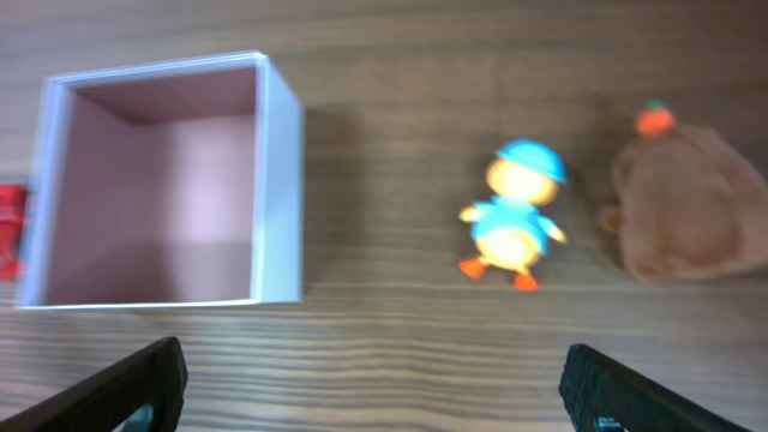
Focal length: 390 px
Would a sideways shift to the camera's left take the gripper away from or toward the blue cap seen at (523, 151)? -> Away from
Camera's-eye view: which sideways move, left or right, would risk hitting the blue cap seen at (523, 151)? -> Right
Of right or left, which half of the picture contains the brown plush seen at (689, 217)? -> Right
